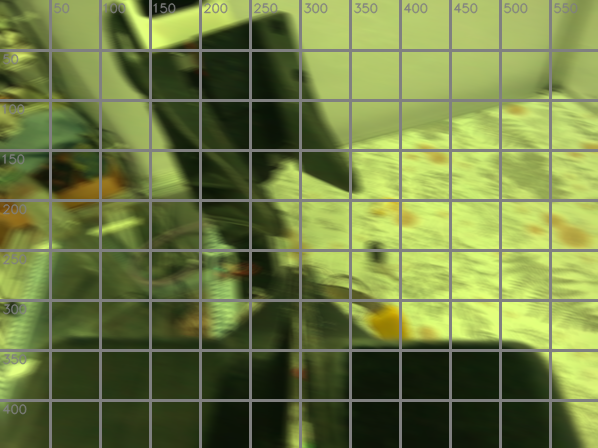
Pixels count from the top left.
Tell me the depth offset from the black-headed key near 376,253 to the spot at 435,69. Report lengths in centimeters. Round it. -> 18 centimeters
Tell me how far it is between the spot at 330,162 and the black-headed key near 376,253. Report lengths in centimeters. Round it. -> 43 centimeters
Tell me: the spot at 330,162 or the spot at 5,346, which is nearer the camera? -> the spot at 330,162
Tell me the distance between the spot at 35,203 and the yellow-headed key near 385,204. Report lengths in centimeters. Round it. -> 68 centimeters
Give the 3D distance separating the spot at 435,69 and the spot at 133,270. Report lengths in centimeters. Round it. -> 75 centimeters
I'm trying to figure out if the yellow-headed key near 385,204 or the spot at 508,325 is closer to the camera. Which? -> the spot at 508,325
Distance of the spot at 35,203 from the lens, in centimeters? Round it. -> 71 centimeters
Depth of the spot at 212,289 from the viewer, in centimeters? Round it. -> 63 centimeters
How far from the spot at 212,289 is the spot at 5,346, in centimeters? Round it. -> 37 centimeters
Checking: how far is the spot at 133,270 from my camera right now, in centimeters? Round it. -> 67 centimeters
